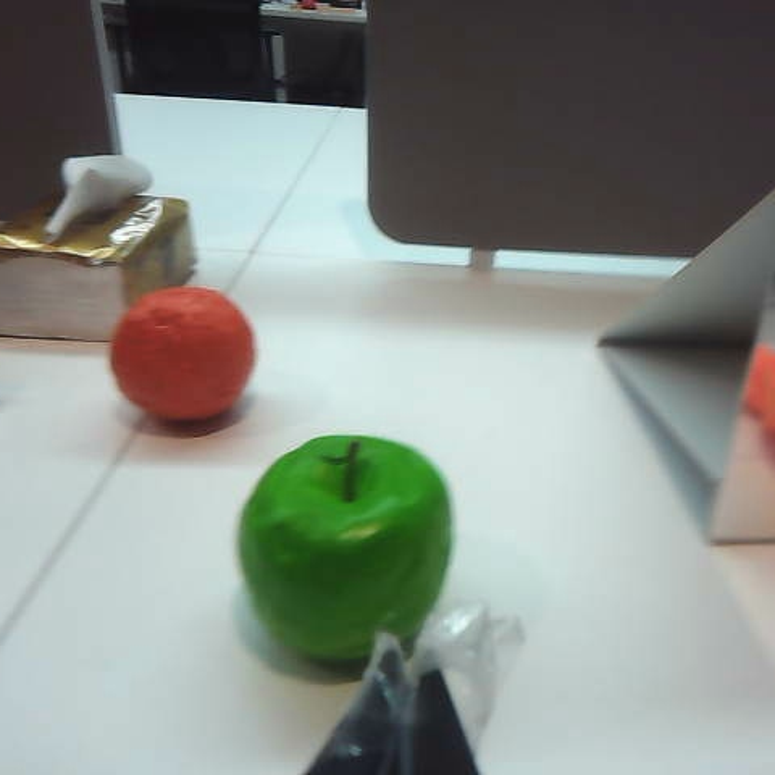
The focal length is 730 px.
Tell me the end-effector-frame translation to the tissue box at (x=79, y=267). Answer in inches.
In the gripper's frame, the offset from the fingertips to the tissue box at (x=79, y=267) is 10 in to the left, 3 in down and 15 in forward.

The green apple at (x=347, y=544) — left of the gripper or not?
yes

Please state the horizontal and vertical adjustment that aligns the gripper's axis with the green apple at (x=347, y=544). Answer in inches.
It's 1 in to the left and 3 in down.

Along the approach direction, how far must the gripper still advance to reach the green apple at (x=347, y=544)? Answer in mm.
123 mm from the fingertips.

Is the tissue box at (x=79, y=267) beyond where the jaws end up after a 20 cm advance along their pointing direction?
yes

